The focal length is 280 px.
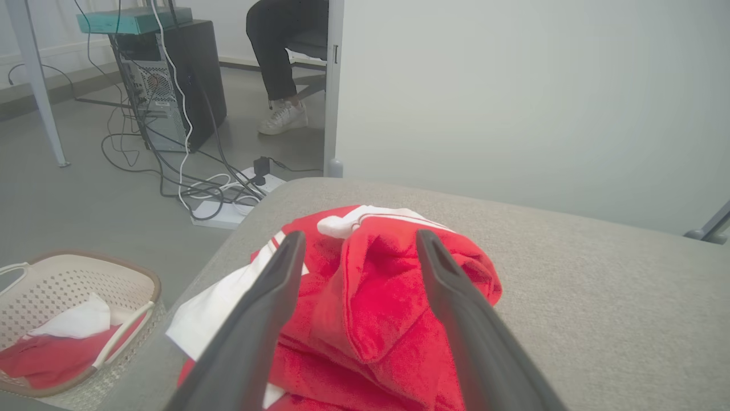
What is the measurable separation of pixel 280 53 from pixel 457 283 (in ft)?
5.090

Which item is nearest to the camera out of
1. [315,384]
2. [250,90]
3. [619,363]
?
[315,384]

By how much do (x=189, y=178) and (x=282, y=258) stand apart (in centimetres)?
119.1

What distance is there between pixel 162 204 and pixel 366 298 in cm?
106.6

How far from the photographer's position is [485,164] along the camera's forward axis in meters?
0.686

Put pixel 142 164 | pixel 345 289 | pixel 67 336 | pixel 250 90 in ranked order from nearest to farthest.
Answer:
pixel 345 289
pixel 67 336
pixel 142 164
pixel 250 90

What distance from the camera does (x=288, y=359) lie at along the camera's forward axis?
6.77 inches

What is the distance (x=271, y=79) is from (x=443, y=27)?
1114 mm

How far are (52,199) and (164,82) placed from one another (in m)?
0.560

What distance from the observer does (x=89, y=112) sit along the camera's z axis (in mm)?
1466

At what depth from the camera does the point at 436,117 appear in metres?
0.641

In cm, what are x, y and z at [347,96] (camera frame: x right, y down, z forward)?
(-4.1, -28.1, 65.4)

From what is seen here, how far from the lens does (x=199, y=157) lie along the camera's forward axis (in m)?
1.217

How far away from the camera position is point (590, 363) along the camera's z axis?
214 millimetres

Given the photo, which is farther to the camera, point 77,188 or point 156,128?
point 156,128

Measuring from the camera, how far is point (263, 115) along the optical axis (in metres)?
1.722

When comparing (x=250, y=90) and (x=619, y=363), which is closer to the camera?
(x=619, y=363)

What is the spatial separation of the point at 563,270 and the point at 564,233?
86 mm

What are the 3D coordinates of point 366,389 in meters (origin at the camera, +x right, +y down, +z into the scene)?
(0.001, 0.096, 0.155)

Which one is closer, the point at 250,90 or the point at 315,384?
the point at 315,384

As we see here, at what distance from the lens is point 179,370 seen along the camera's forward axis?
0.205 meters

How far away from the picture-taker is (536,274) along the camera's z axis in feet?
0.950

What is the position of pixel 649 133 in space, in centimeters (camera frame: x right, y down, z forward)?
(60.5, -17.8, 57.0)
